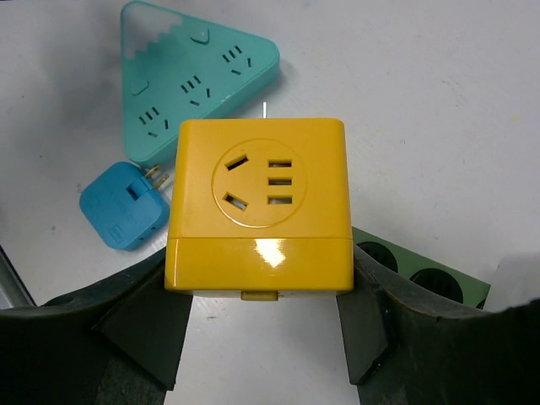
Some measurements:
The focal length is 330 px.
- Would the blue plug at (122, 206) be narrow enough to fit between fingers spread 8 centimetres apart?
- yes
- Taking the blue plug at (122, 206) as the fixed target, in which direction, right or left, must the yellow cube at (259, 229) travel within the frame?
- left
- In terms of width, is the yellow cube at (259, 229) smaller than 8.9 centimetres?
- yes
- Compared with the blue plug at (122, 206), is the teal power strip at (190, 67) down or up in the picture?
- up
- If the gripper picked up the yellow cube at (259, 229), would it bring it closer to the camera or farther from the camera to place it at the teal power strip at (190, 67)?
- farther
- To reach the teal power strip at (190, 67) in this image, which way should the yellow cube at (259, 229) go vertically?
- up
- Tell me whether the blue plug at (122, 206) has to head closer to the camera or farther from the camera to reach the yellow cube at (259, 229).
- closer
